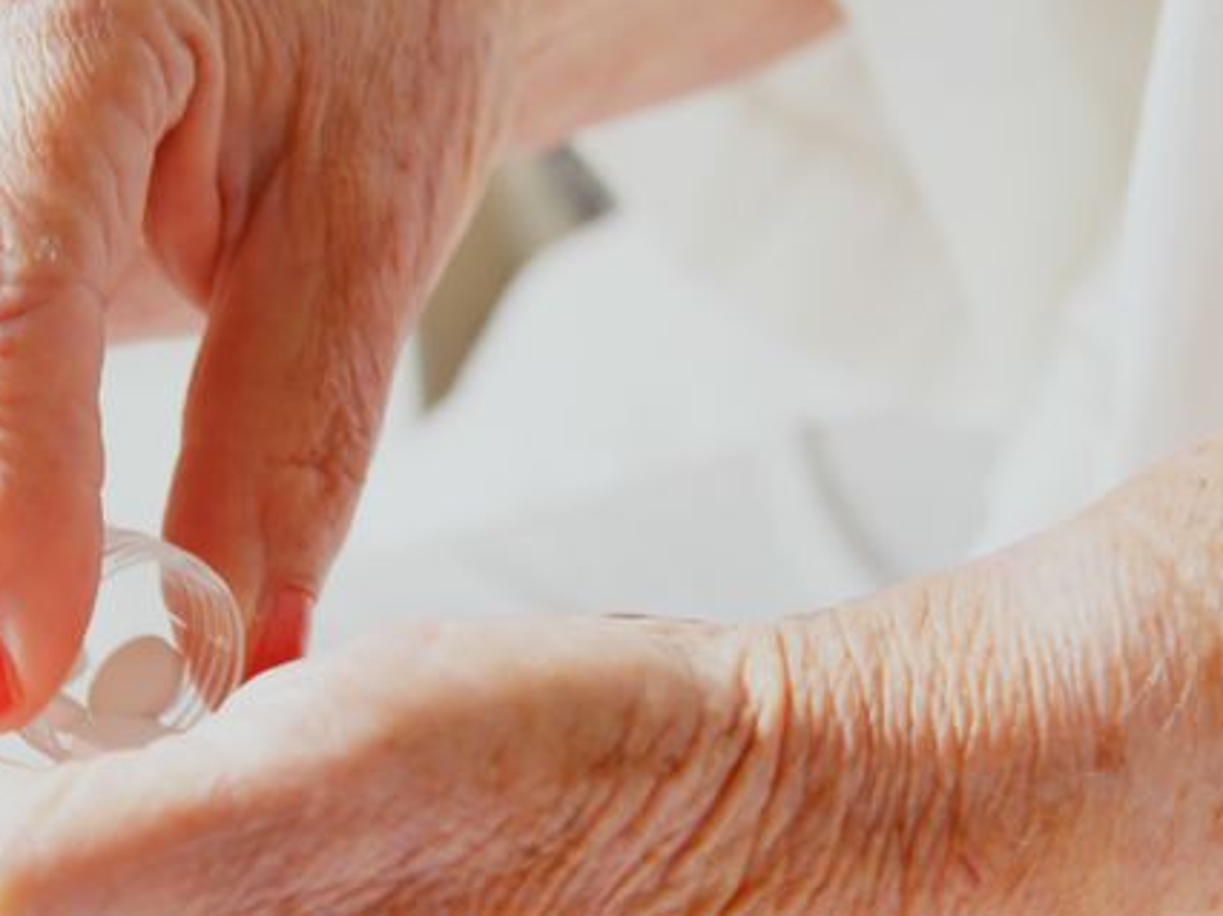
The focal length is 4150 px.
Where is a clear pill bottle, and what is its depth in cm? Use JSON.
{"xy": [144, 653], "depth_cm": 43.6}
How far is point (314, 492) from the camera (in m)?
0.433
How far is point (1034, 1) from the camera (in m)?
0.545
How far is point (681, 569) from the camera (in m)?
0.575
